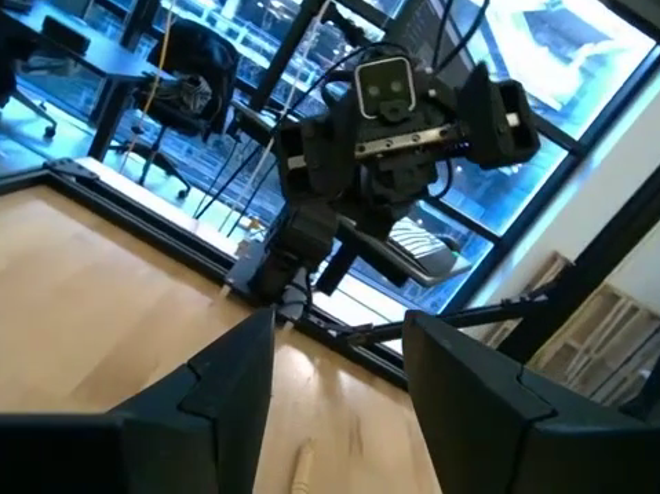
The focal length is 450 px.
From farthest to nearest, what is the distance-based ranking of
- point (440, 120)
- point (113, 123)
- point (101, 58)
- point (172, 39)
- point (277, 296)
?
point (172, 39)
point (113, 123)
point (101, 58)
point (277, 296)
point (440, 120)

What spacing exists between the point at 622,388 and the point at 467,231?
165.5 centimetres

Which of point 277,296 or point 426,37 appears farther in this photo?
point 426,37

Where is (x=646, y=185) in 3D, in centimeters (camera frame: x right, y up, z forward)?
(40.3, 7.9, 59.7)

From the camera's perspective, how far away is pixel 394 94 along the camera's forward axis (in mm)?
362

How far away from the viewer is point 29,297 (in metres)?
0.425

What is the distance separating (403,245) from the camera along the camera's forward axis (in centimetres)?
114.9

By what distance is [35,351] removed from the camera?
1.235ft

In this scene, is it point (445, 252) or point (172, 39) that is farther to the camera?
point (172, 39)

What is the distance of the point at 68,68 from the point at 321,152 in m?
3.026

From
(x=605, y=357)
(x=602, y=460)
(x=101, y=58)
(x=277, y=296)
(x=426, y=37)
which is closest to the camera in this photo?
(x=602, y=460)

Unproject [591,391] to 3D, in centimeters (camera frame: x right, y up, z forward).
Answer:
(202.1, -112.3, 358.3)

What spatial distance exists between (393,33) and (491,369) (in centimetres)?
118.9

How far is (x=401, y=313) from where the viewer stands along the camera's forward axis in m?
3.475

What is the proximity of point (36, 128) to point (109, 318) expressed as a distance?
2.952 metres

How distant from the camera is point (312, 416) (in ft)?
1.717

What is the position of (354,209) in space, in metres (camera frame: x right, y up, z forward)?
(0.024, 0.038, 0.456)

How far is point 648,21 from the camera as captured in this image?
9.442 feet

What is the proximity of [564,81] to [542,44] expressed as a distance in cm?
29.4

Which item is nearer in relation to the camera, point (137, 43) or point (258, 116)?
point (258, 116)

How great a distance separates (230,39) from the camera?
295.4 cm

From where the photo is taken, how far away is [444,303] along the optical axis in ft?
12.356

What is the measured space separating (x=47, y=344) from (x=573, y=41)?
11.604ft
